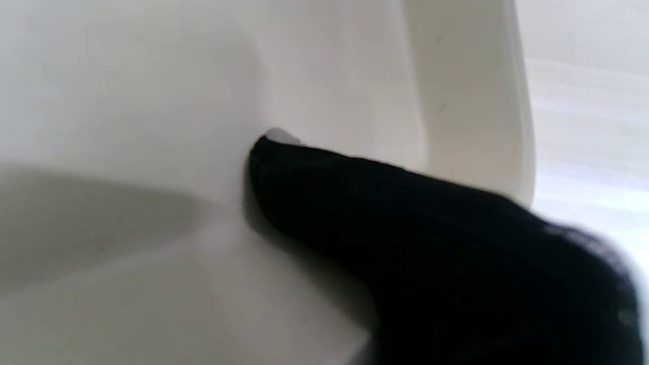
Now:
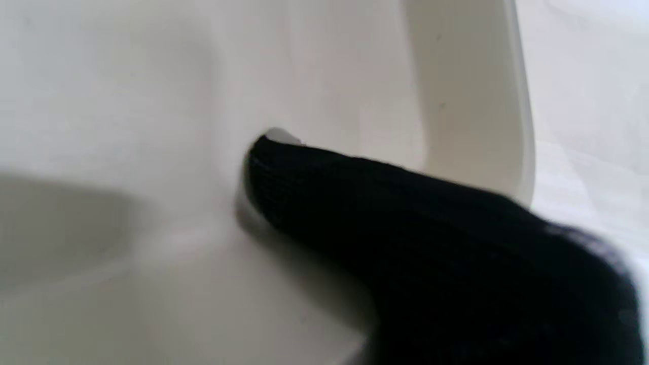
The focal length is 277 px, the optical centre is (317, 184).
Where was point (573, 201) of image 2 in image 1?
out of view
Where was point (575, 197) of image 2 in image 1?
out of view
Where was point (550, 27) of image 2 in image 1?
out of view
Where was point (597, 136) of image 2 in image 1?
out of view
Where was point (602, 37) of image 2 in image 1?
out of view
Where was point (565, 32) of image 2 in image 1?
out of view
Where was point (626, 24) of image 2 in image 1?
out of view
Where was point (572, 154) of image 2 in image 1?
out of view
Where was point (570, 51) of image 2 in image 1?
out of view
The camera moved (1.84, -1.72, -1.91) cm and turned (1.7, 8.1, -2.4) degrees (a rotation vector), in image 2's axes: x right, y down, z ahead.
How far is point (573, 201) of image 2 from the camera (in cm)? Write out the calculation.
In image 1: out of view, so can't triangulate
Depth by eye ≈ 19.9 cm
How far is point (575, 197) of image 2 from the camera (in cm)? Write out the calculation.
In image 1: out of view, so can't triangulate
Depth by eye ≈ 20.0 cm
